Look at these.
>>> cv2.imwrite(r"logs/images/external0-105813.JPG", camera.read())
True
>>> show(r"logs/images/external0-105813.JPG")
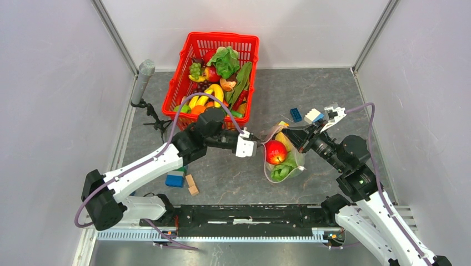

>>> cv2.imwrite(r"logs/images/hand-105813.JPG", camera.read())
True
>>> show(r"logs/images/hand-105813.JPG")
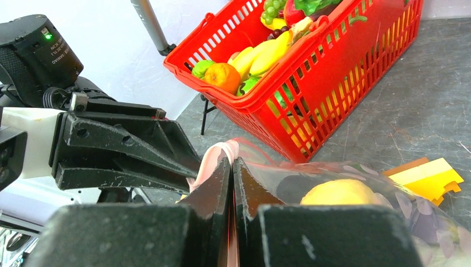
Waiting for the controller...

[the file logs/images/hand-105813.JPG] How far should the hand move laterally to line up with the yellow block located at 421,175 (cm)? 26.1 right
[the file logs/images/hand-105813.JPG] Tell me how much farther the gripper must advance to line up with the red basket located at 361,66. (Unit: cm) 27.9
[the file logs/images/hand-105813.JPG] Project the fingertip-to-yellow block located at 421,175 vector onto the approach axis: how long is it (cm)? 8.2
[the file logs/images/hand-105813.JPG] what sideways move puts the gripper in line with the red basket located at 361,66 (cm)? 22.8 right
